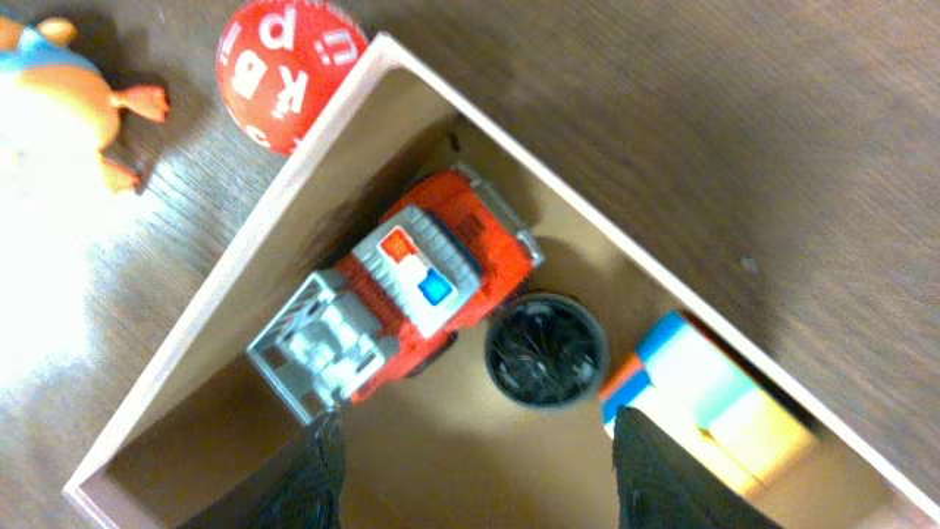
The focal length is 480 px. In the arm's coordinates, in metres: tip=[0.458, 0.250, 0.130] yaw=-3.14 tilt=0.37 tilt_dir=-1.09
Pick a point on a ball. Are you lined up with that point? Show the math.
Ball: at (291, 44)
Where the gripper would land: (512, 319)
Offset right in the picture: about -0.080 m
Offset up in the picture: about 0.105 m
Picture right, in the arm's axes = (cos(yaw), sin(yaw)) = (cos(-3.14), sin(-3.14)) = (-1.000, -0.002)
Picture up, in the arm's axes = (-sin(yaw), cos(yaw)) = (0.002, -1.000)
Move = offset right * picture right + offset up * picture up = -0.080 * (-1.000, -0.002) + 0.105 * (0.002, -1.000) = (0.080, -0.105) m
Target = tip + move = (0.458, 0.250) + (0.080, -0.105) = (0.538, 0.145) m
Length of the move = sqrt(0.080^2 + (-0.105)^2) = 0.132 m
Lined up (within 0.02 m)? 0.132 >= 0.02, so no
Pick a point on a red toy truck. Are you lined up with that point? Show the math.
Red toy truck: at (373, 316)
Where the gripper would land: (512, 319)
Offset right in the picture: about -0.044 m
Offset up in the picture: about 0.009 m
Picture right, in the arm's axes = (cos(yaw), sin(yaw)) = (cos(-3.14), sin(-3.14)) = (-1.000, -0.002)
Picture up, in the arm's axes = (-sin(yaw), cos(yaw)) = (0.002, -1.000)
Move = offset right * picture right + offset up * picture up = -0.044 * (-1.000, -0.002) + 0.009 * (0.002, -1.000) = (0.044, -0.009) m
Target = tip + move = (0.458, 0.250) + (0.044, -0.009) = (0.502, 0.241) m
Length of the move = sqrt(0.044^2 + (-0.009)^2) = 0.045 m
Lined up (within 0.02 m)? 0.045 >= 0.02, so no
